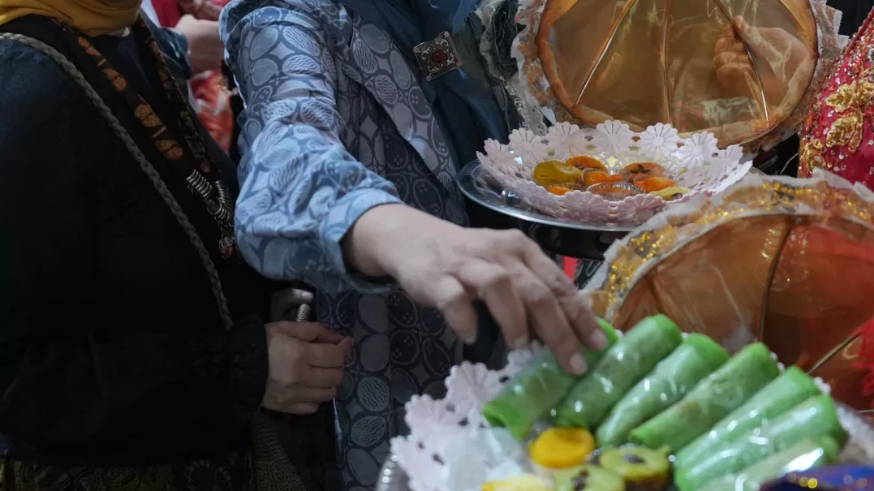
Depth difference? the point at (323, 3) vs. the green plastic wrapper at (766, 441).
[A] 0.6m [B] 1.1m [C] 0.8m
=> [A]
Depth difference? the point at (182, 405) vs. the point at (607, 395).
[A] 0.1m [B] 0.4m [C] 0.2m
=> [B]
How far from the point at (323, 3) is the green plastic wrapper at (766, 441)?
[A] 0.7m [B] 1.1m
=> [A]
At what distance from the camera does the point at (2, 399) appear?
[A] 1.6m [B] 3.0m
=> [A]
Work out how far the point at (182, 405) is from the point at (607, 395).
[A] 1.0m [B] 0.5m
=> [B]
